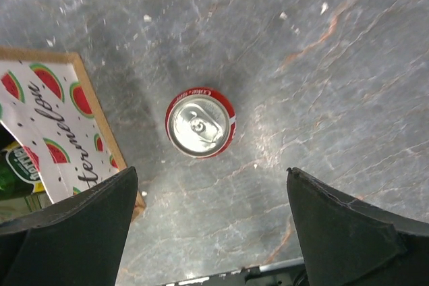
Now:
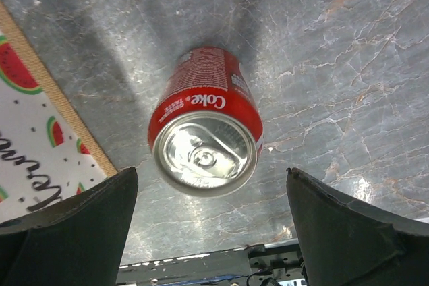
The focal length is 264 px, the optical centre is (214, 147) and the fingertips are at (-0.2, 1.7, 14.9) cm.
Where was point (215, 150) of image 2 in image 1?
[205, 120]
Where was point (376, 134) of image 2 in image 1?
[335, 153]
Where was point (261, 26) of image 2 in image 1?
[240, 75]
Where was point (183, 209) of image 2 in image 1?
[186, 224]
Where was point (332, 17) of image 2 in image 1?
[286, 69]
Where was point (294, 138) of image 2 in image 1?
[272, 156]
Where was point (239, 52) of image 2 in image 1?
[227, 92]
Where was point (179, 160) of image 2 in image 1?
[181, 129]
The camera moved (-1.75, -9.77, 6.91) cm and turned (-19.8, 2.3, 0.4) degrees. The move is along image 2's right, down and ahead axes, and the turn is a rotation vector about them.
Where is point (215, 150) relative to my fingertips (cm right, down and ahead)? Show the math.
Same point in image 1: (205, 120)
Lens distortion: small
Corrected for the turn = (205, 120) rotated by (19.8, -2.3, -0.4) degrees = (192, 20)
Parallax in y = 20 - 150 = -130 px
Pixels from centre = 20 - 147 = -127 px
Depth = (focal length × move down - pixels from centre × move ahead) / parallax = (264 × (-9.77) - (-127) × 6.91) / (-130) = (-2579.28 - (-877.57)) / (-130) = -1701.71 / (-130) = 13.1 cm
Right of the camera = (x - centre x) × depth / focal length = (215 - 214) × 13.1 / 264 = 0.0 cm
Down from the camera = (y - centre y) × depth / focal length = (150 - 147) × 13.1 / 264 = 0.1 cm
From the fingertips = (right, down, depth) - fingertips = (0.0, 0.1, 13.1) - (-0.2, 1.7, 14.9) = (0.2, -1.6, -1.8) cm
Between the fingers? no
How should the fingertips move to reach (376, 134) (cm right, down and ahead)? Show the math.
Same point in image 1: (335, 153)
Lens distortion: small
Corrected for the turn = (335, 153) rotated by (19.8, -2.3, -0.4) degrees = (328, 59)
Parallax in y = 59 - 134 = -75 px
Pixels from centre = 59 - 147 = -88 px
Depth = (focal length × move down - pixels from centre × move ahead) / parallax = (264 × (-9.77) - (-88) × 6.91) / (-75) = (-2579.28 - (-608.08)) / (-75) = -1971.2 / (-75) = 26.3 cm
Right of the camera ≈ 16.3 cm
Down from the camera ≈ -1.3 cm
From the fingertips = (right, down, depth) - fingertips = (16.3, -1.3, 26.3) - (-0.2, 1.7, 14.9) = (16.5, -3.0, 11.4) cm
Between the fingers? no
